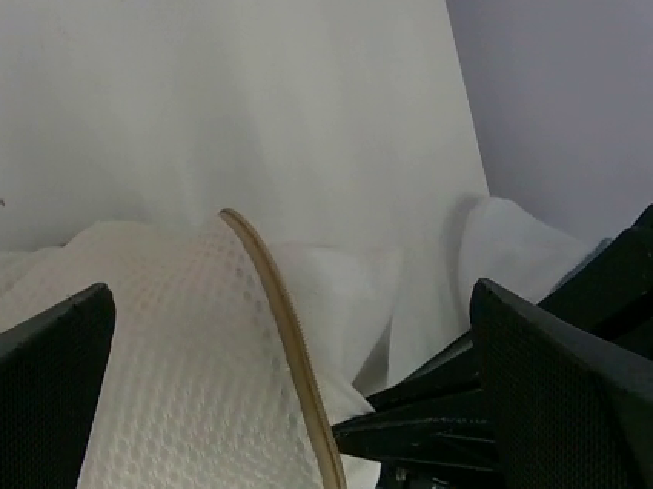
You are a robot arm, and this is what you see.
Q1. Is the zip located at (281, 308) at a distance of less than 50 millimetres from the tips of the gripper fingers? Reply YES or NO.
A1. YES

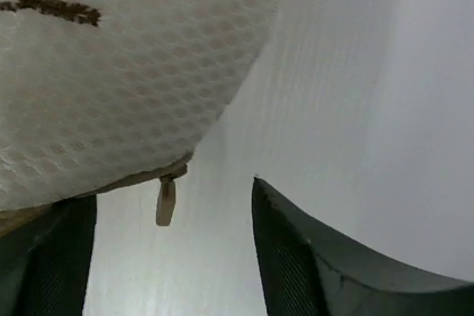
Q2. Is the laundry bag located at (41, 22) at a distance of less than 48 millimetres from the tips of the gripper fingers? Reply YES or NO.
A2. NO

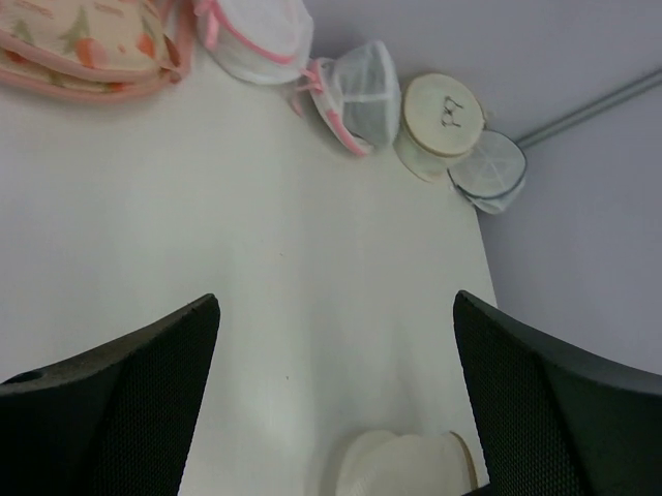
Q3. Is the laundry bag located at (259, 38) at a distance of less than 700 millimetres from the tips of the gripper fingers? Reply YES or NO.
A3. YES

